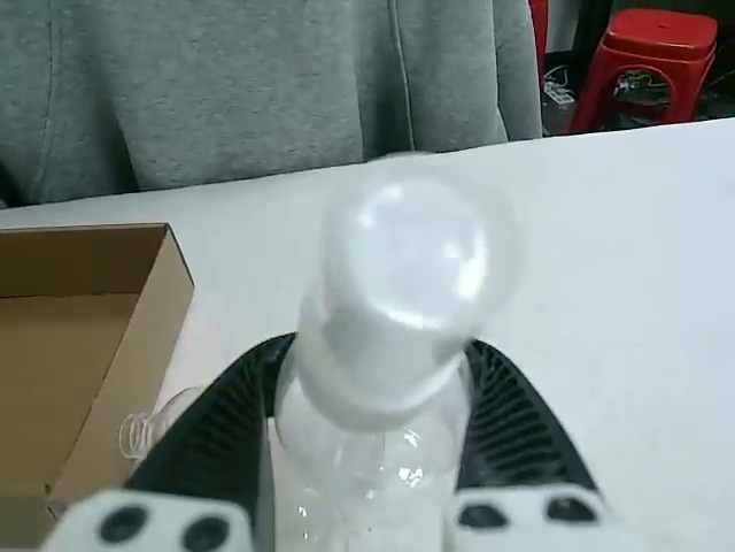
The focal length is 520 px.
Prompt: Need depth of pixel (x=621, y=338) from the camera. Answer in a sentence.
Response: Pixel (x=621, y=338) is at a depth of 302 millimeters.

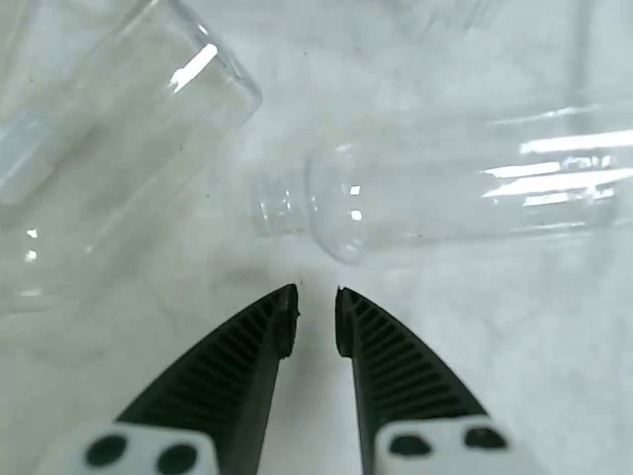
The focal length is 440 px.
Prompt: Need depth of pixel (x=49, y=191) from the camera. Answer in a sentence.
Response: Pixel (x=49, y=191) is at a depth of 160 millimeters.

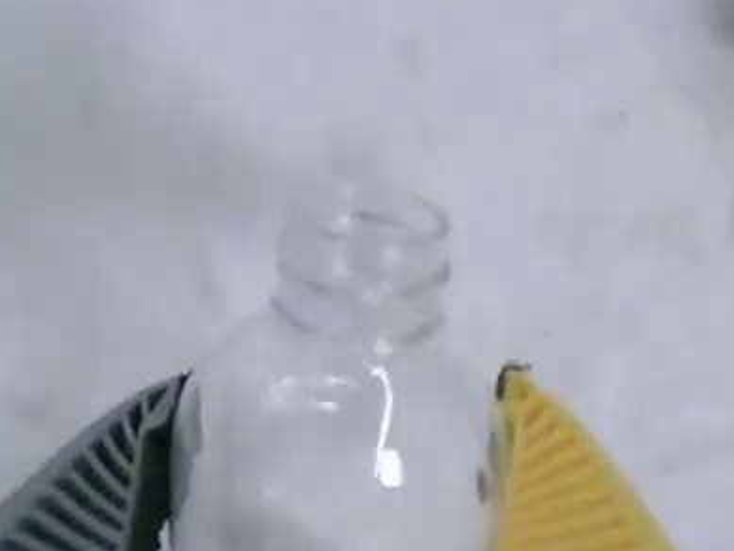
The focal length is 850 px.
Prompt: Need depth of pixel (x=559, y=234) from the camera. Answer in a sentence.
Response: Pixel (x=559, y=234) is at a depth of 172 millimeters.

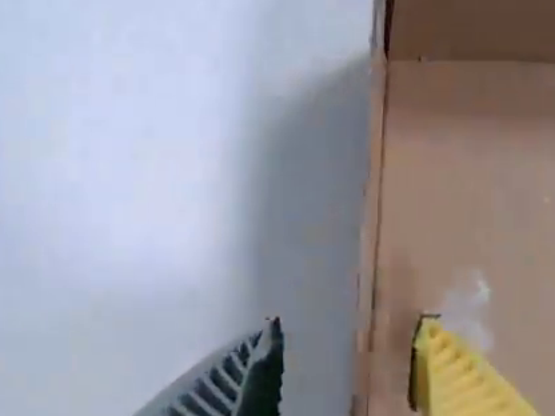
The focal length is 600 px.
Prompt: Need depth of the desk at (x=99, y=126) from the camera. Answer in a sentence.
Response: The desk at (x=99, y=126) is at a depth of 197 millimeters.

